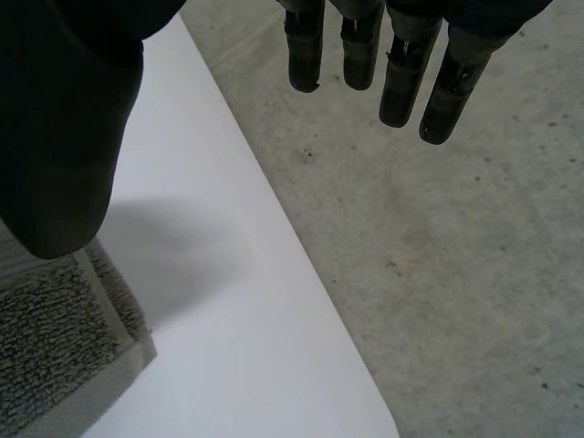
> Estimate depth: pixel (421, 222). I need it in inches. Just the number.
19.9
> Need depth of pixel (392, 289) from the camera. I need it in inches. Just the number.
20.7
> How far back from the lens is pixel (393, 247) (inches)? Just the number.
20.4
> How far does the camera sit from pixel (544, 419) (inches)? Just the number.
18.8
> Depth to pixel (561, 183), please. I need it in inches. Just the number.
17.7
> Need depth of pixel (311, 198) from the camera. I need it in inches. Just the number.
21.6
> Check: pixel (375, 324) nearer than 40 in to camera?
yes
